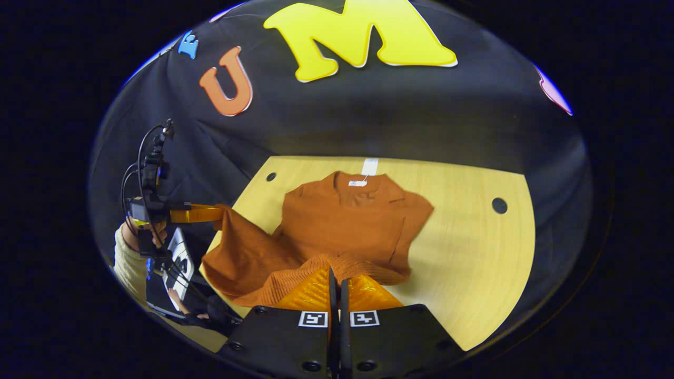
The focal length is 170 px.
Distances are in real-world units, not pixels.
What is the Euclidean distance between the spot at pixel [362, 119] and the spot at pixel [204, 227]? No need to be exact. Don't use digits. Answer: one thousand three hundred twenty-six millimetres
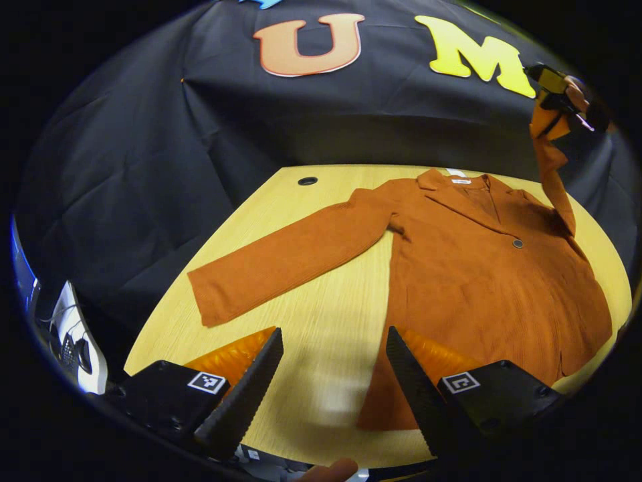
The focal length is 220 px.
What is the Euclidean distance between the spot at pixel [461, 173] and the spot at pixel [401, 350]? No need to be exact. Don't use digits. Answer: five hundred eighty-one millimetres
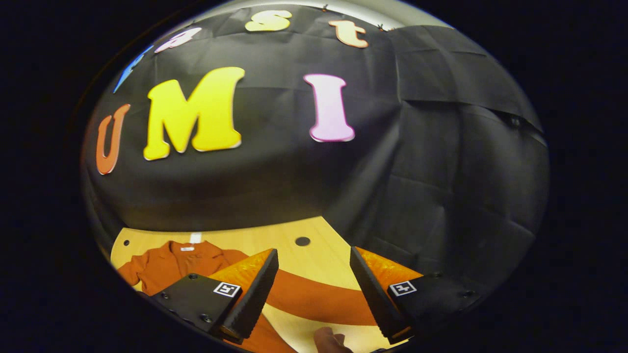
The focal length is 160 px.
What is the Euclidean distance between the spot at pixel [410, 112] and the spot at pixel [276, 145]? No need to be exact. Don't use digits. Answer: six hundred thirty-three millimetres
